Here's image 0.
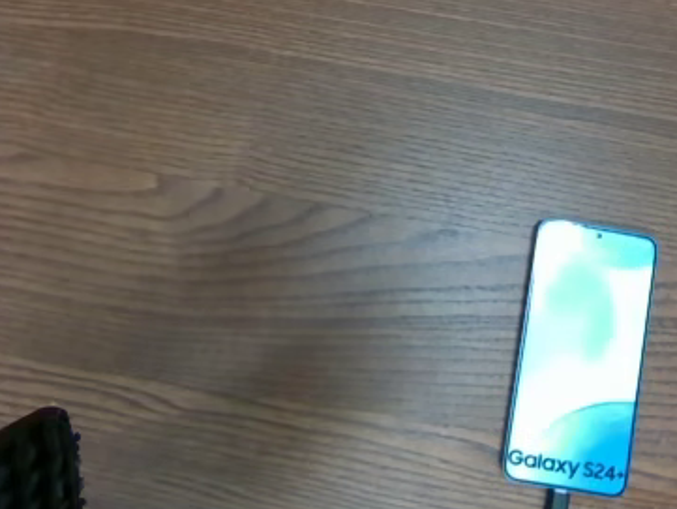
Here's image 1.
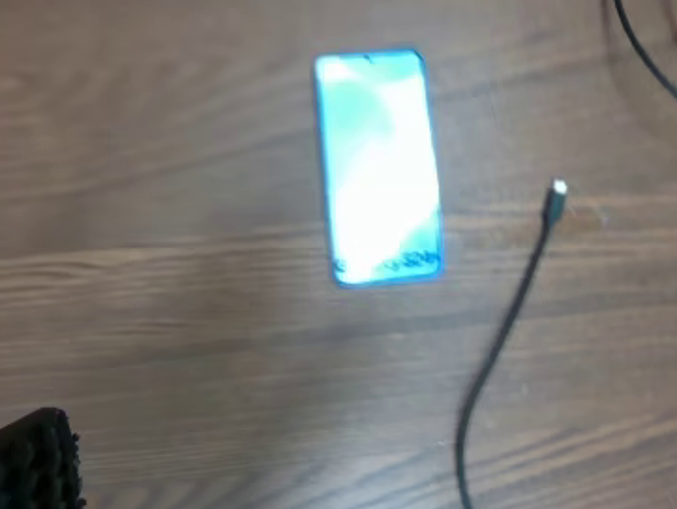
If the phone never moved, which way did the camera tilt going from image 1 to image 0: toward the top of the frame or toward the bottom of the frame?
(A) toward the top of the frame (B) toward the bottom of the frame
A

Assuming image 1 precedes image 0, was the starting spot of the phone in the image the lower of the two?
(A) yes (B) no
B

